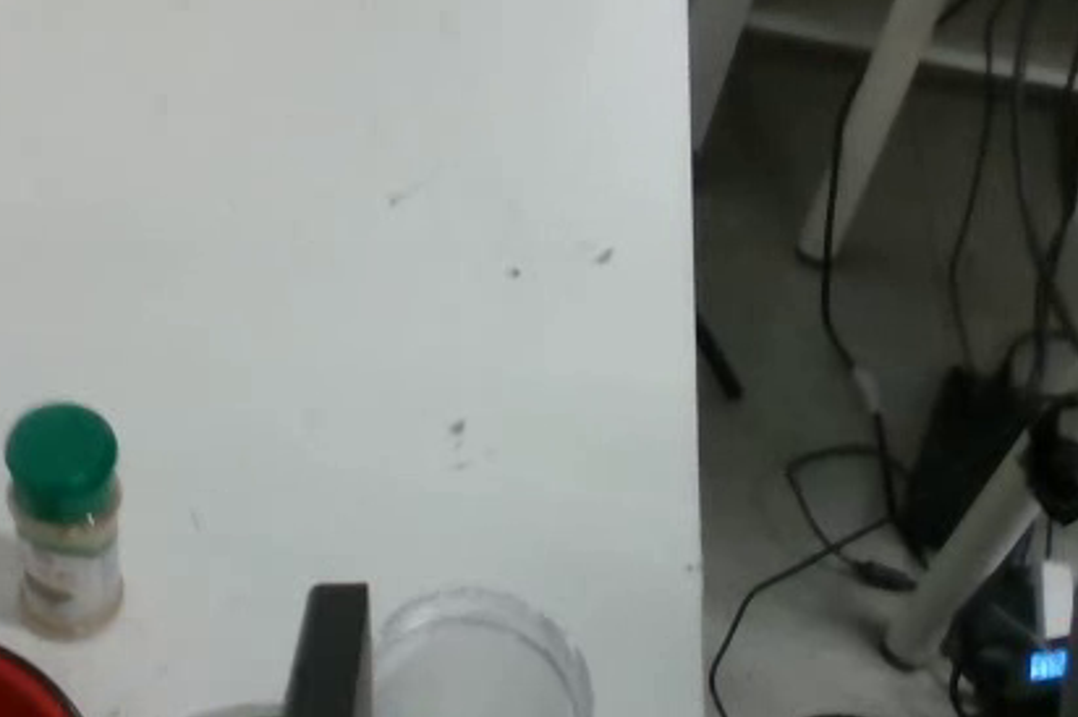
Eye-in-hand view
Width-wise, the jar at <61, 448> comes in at 1.3 in.
